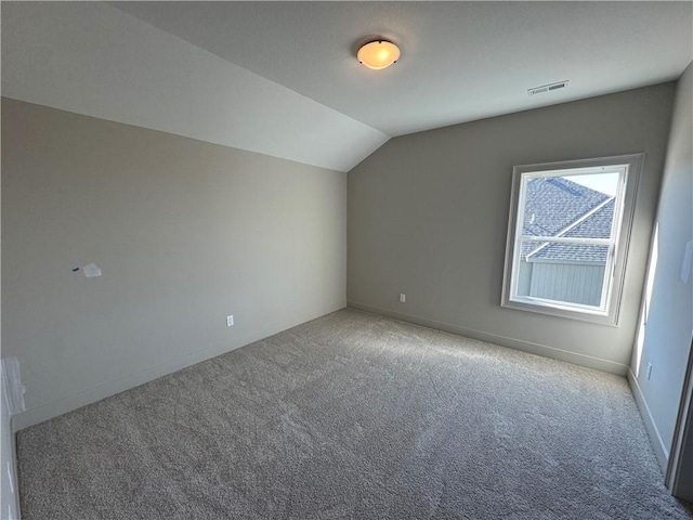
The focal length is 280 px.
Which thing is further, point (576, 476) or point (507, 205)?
point (507, 205)

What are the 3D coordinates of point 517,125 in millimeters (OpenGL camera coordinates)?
(1800, 1423, -2973)

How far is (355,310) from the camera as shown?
459 centimetres

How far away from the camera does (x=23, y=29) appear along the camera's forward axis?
1521mm

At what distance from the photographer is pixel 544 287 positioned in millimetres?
3500

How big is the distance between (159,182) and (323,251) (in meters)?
2.24

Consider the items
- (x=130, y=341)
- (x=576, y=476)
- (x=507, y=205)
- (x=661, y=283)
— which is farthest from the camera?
(x=507, y=205)

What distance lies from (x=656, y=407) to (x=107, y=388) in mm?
4090

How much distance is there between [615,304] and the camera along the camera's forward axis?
262 centimetres

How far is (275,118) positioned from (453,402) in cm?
306

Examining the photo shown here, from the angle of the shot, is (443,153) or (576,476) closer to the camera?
(576,476)

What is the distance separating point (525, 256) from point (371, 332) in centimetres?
207

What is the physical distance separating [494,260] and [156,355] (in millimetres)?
3636

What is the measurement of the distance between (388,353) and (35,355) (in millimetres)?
2918

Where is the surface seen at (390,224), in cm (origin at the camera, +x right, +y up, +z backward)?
(63, 50, -404)

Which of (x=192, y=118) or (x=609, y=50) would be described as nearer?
(x=609, y=50)

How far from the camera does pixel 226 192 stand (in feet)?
9.86

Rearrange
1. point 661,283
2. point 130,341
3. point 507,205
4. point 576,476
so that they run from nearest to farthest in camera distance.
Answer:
point 576,476, point 661,283, point 130,341, point 507,205

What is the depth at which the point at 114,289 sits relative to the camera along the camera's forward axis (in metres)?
2.33

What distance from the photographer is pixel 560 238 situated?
287 cm

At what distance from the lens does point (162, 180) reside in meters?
2.52

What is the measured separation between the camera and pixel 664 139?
2326mm

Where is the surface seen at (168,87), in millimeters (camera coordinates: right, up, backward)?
(-1342, 1302, -2123)
